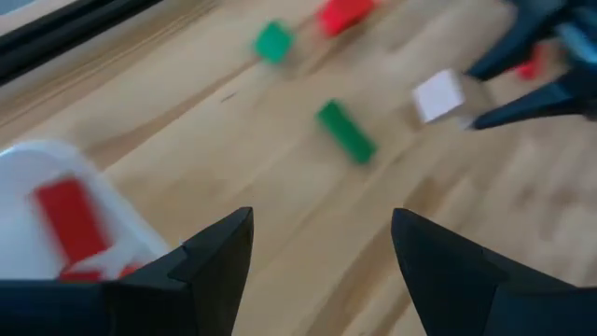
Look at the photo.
If you traced a finger across the picture starting from its right side, would it hit the plain light-wood block at pixel x=452, y=94 after the cube at pixel x=274, y=41? no
In a horizontally flipped copy of this image, which side of the plain light-wood block at pixel x=452, y=94 would the cube at pixel x=274, y=41 be on, left or right? right
